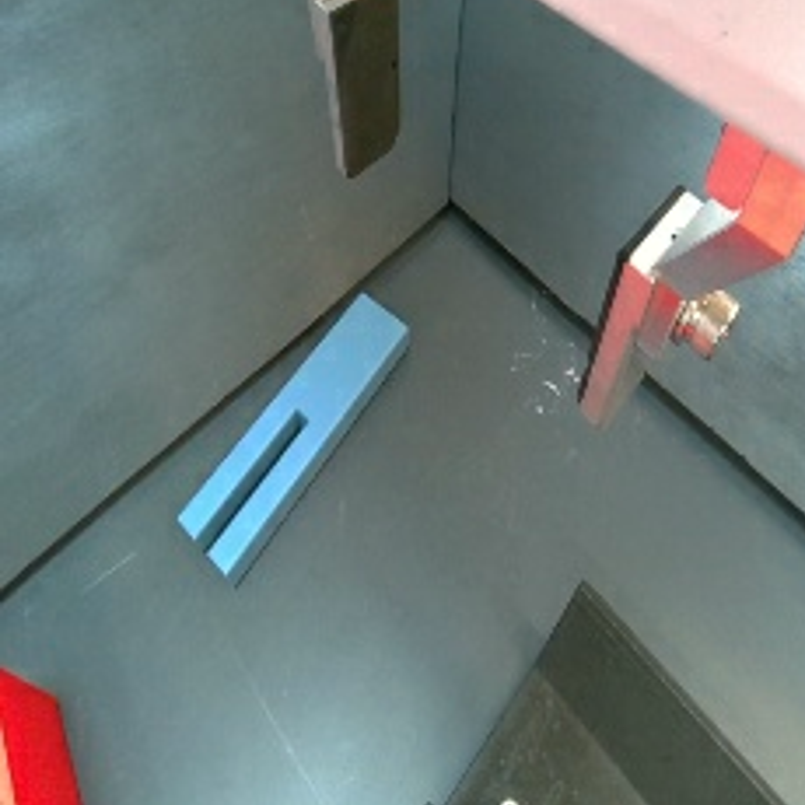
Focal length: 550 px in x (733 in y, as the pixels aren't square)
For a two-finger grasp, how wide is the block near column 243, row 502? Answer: 4 centimeters.
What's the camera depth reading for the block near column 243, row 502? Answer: 31 centimeters.
